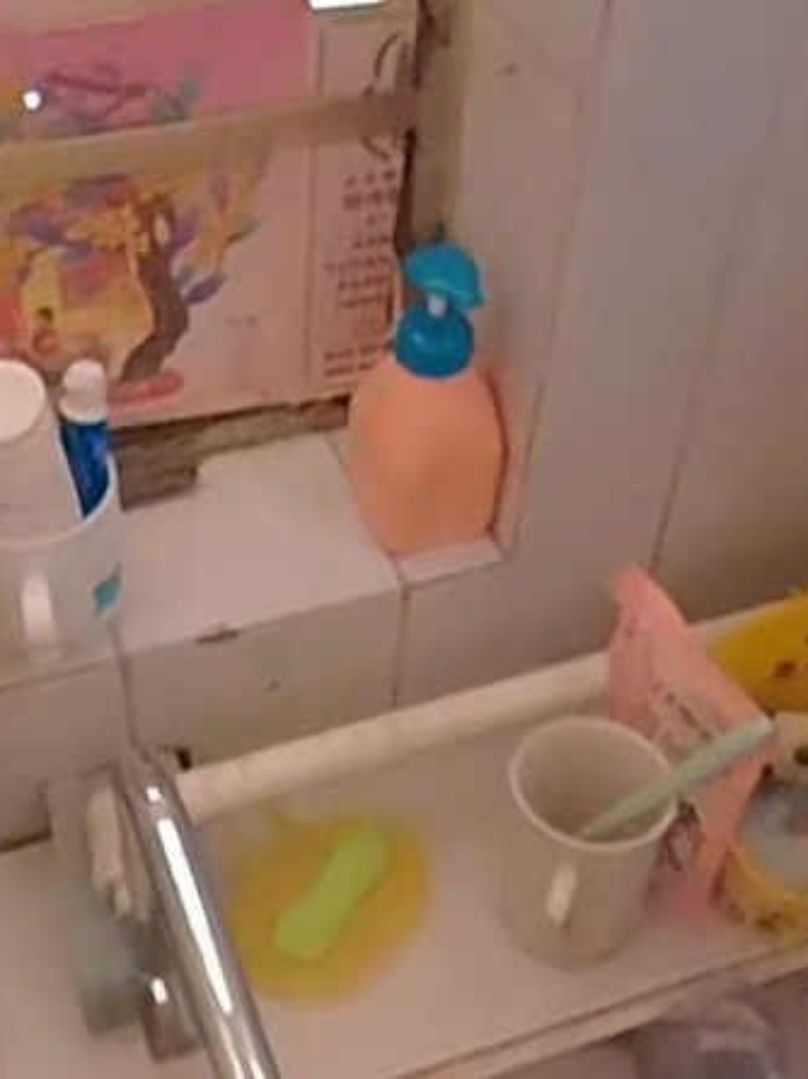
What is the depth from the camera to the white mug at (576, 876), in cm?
71.3
